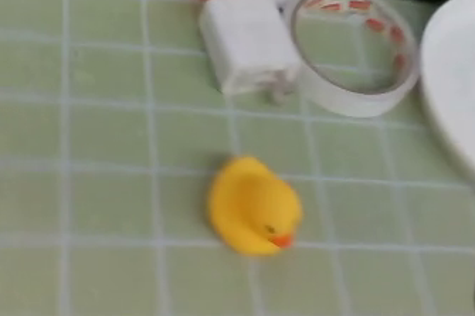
Q: Does the yellow rubber duck measure wider than 20 mm across?
A. No B. Yes
A: B
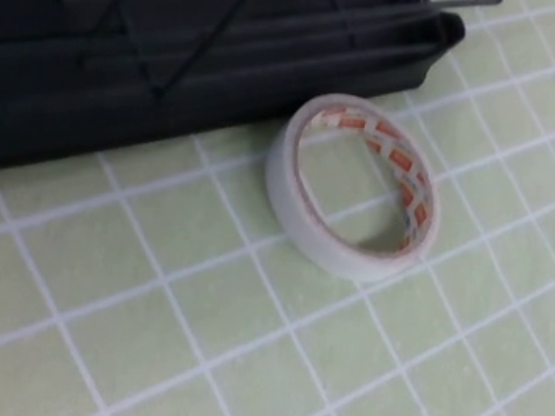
Q: Does the tape roll seen at <328, 112> measure wider than 50 mm across?
A. No B. Yes
A: B
